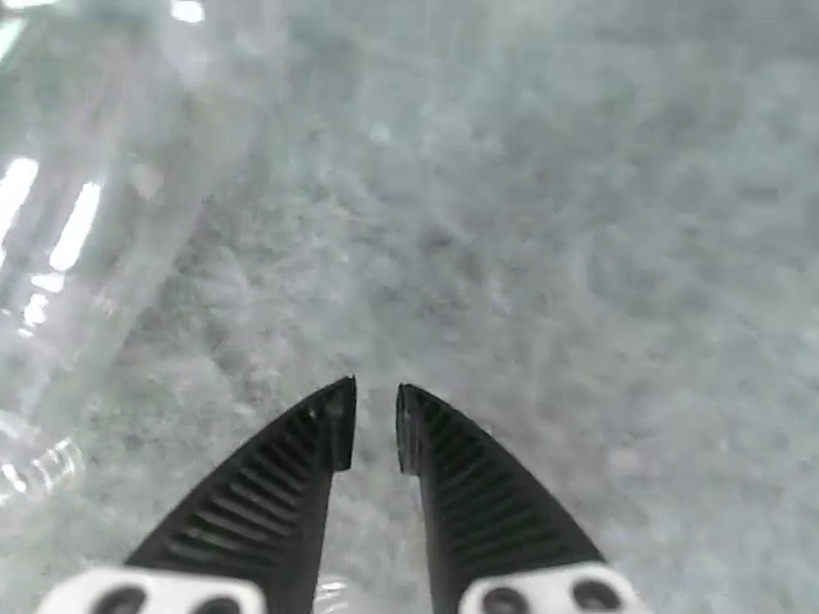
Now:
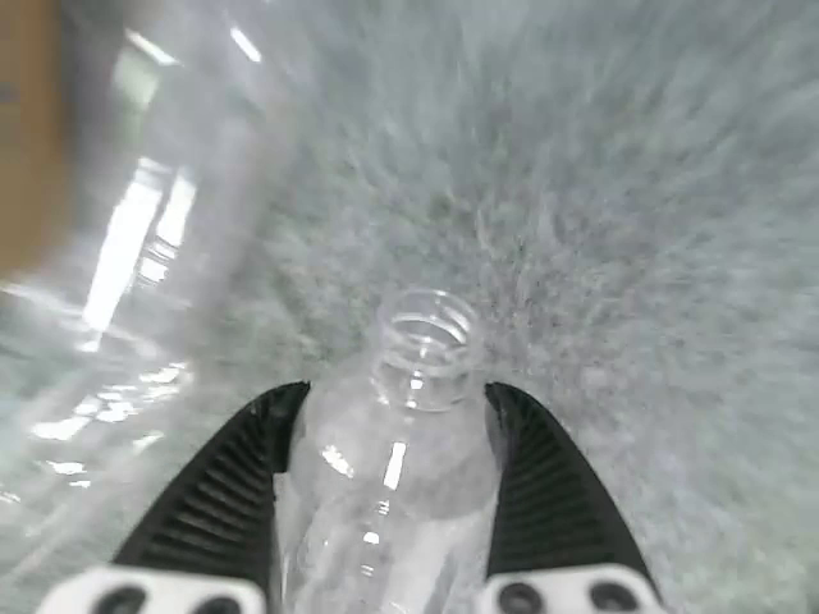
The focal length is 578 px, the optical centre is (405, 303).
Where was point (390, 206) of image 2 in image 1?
[368, 236]
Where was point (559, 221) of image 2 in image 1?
[592, 264]
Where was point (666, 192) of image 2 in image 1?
[732, 231]
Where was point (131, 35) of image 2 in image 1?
out of view
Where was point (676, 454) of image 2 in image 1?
[713, 555]
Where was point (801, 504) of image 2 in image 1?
out of view
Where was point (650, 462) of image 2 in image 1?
[681, 564]
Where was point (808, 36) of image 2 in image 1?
out of view
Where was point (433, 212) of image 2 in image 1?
[425, 247]
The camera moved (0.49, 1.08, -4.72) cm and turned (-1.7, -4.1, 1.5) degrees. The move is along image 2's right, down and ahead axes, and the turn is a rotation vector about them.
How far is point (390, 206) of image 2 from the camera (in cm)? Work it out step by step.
In image 1: (368, 236)
Lens distortion: small
With the camera's turn undone = (368, 236) rotated by (1.7, 4.1, -1.5) degrees = (407, 219)
Parallax in x = 407 − 390 = 17 px
Pixels from centre = 407 − 405 = 2 px
Depth = (focal length × move right − pixels from centre × move ahead) / parallax = (578 × 0.49 − 2 × (-4.72)) / 17 = (283.22 − (-9.44)) / 17 = 292.66 / 17 = 17.2 cm
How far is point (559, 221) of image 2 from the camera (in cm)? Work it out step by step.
In image 1: (592, 264)
Lens distortion: small
With the camera's turn undone = (592, 264) rotated by (1.7, 4.1, -1.5) degrees = (638, 240)
Parallax in x = 638 − 559 = 79 px
Pixels from centre = 638 − 405 = 233 px
Depth = (focal length × move right − pixels from centre × move ahead) / parallax = (578 × 0.49 − 233 × (-4.72)) / 79 = (283.22 − (-1099.76)) / 79 = 1382.98 / 79 = 17.5 cm
